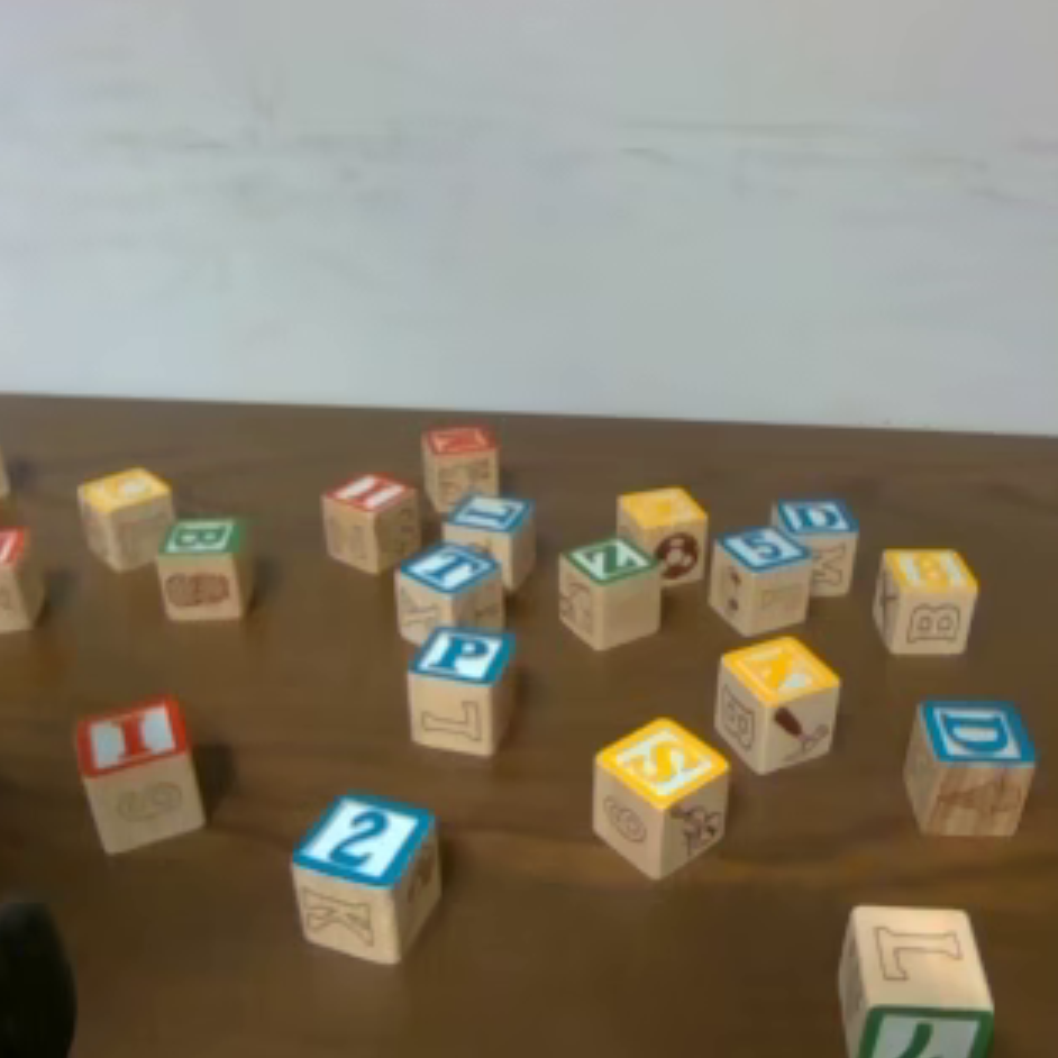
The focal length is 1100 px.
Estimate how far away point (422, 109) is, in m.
0.531
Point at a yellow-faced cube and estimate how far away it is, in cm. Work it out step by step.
Pixel: (776, 695)
Edges: (776, 641), (776, 769)
Span in the image = 769 − 641 = 128 px
Actual span ≈ 4.2 cm
Depth = focal length × actual span ÷ span in the image = 1100 × 4.2 ÷ 128 = 36.1 cm
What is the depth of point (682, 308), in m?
0.573
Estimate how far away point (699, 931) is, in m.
0.304
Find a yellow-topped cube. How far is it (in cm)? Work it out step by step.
Pixel: (658, 773)
Edges: (609, 845), (709, 745)
Span in the image = √((709 − 609)² + (845 − 745)²) = 141 px
Actual span ≈ 4.2 cm
Depth = focal length × actual span ÷ span in the image = 1100 × 4.2 ÷ 141 = 32.8 cm
